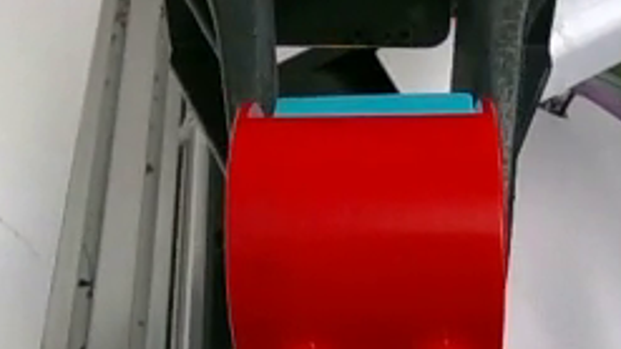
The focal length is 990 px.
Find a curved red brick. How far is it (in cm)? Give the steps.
Position in the image: (370, 257)
Endpoints: (230, 311), (504, 305)
Apparent size = √((504 - 230)² + (311 - 305)²) = 274 px
Real size ≈ 3.2 cm
Distance from the camera = focal length · real size / apparent size = 990 · 3.2 / 274 = 11.6 cm
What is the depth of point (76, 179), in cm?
52.9
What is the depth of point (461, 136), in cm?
11.7
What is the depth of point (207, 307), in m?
0.510
